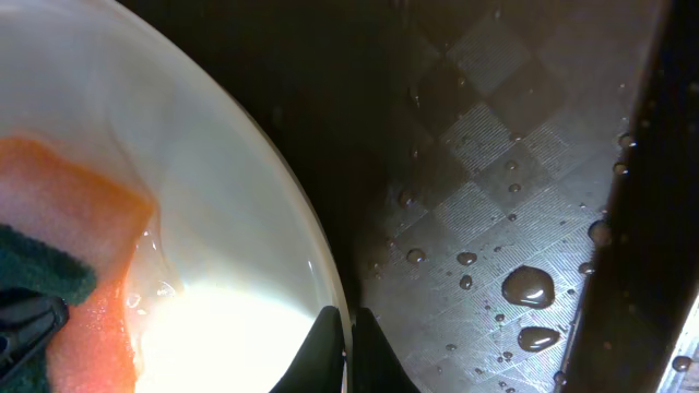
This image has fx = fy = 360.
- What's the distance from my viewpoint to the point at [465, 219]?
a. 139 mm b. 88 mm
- b
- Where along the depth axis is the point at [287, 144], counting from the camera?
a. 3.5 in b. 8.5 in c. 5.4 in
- a
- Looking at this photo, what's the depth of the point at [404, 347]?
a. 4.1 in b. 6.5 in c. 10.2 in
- a
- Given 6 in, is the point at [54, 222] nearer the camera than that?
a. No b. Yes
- b
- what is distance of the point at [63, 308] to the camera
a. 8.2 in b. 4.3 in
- b
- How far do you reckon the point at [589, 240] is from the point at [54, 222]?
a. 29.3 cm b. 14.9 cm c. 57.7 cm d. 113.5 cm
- b
